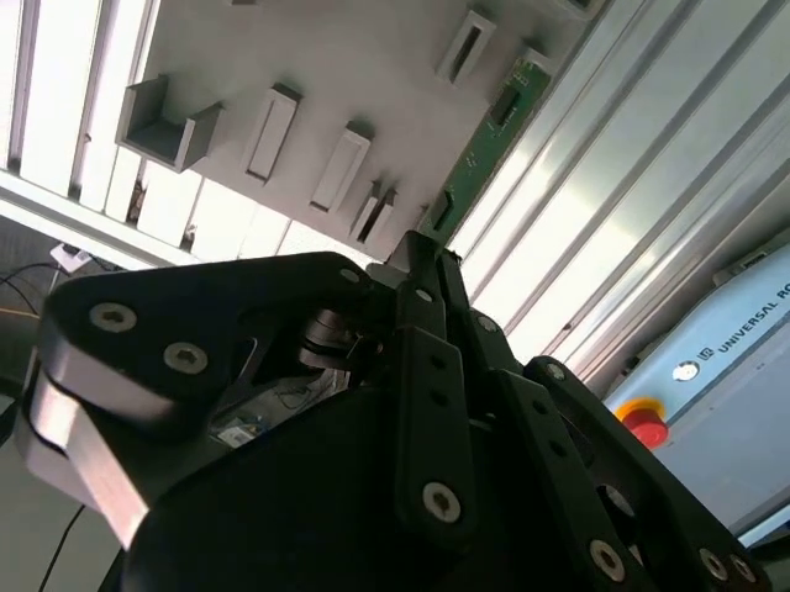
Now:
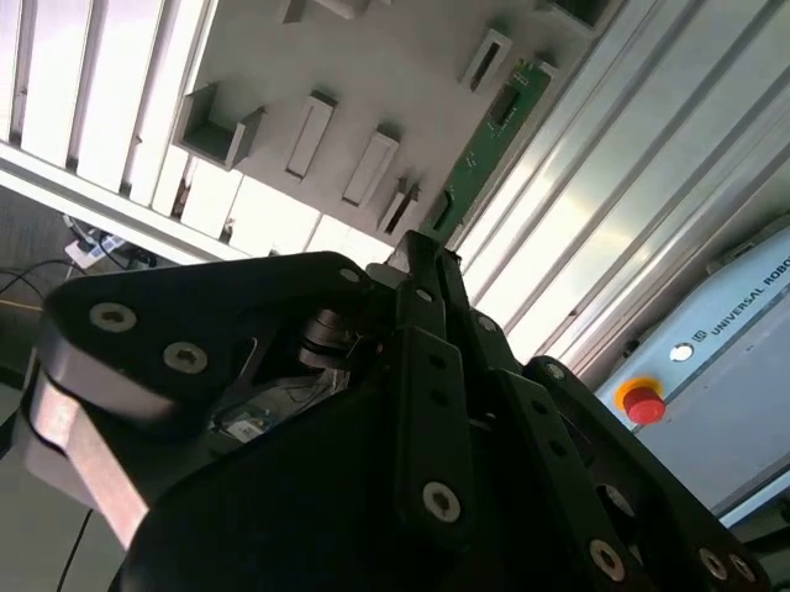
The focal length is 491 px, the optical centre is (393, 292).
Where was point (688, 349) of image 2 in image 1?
[693, 368]
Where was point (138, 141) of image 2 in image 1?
[87, 139]
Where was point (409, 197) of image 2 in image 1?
[383, 202]
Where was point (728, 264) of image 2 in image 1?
[738, 275]
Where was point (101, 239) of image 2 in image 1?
hidden
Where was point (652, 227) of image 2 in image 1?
[653, 234]
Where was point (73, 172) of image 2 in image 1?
[16, 173]
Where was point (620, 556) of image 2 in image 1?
on the gripper
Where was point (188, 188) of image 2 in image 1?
[144, 190]
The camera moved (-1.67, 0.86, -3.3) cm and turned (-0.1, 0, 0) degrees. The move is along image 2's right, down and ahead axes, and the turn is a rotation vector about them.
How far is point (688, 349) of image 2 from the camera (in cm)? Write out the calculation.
Same point in image 1: (693, 368)
Lens distortion: small
With the camera's turn undone = (693, 368) rotated by (0.1, 0, 0) degrees = (693, 367)
Parallax in y = 367 − 349 = 18 px
Pixels from centre = 367 − 292 = 75 px
Depth = (focal length × move down − pixels from centre × move ahead) / parallax = (491 × 0.86 − 75 × (-3.3)) / 18 = (422.26 − (-247.5)) / 18 = 669.76 / 18 = 37.2 cm
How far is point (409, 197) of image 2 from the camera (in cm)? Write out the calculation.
Same point in image 1: (383, 202)
Lens distortion: small
With the camera's turn undone = (383, 202) rotated by (0.1, 0, 0) degrees = (383, 201)
Parallax in x = 383 − 409 = -26 px
Pixels from centre = 383 − 393 = -10 px
Depth = (focal length × move right − pixels from centre × move ahead) / parallax = (491 × (-1.67) − (-10) × (-3.3)) / (-26) = (-819.97 − 33) / (-26) = -852.97 / (-26) = 32.8 cm
